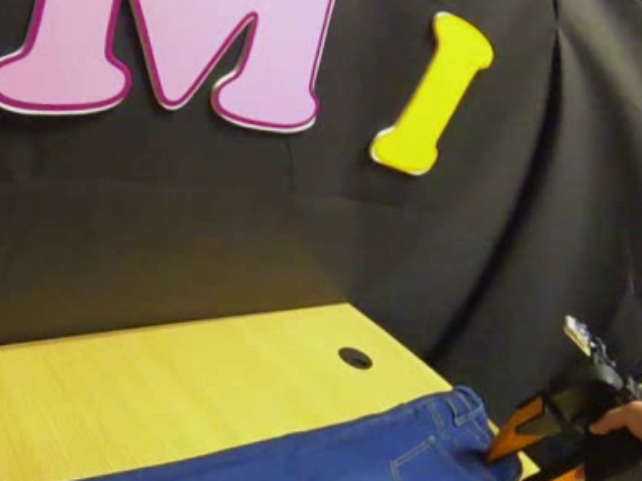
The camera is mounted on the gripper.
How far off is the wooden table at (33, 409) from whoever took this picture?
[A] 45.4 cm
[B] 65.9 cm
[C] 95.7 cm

[A] 45.4 cm

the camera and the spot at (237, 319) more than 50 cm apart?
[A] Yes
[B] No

[A] Yes

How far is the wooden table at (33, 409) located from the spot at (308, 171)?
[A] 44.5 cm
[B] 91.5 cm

[A] 44.5 cm

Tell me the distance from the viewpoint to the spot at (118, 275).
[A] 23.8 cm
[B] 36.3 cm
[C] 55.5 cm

[C] 55.5 cm

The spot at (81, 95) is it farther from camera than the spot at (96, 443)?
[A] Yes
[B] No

[B] No

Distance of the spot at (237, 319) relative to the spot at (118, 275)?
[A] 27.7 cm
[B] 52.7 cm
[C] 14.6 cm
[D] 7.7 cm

[A] 27.7 cm

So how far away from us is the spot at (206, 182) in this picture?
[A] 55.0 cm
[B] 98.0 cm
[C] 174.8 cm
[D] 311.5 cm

[A] 55.0 cm

